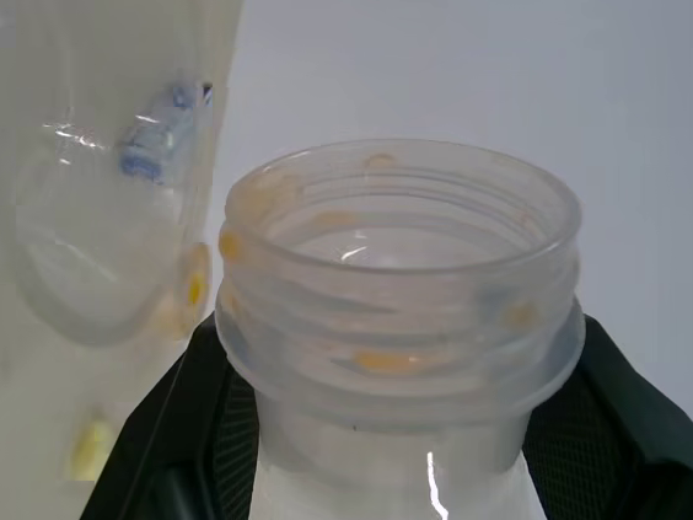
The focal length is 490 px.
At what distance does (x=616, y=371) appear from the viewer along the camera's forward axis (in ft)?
0.225

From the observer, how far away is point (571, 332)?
7.5 cm

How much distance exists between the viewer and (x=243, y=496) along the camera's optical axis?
72mm

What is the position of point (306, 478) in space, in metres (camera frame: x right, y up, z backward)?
(-0.007, -0.037, -0.082)

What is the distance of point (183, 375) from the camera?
0.220ft

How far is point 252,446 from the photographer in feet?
0.245

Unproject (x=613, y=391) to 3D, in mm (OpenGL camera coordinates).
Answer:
(36, -18, -67)

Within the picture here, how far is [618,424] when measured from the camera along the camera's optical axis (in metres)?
0.064

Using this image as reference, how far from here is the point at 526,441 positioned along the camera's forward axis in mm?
80

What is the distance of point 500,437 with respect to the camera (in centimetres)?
7.4

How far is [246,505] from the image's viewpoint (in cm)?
7.3
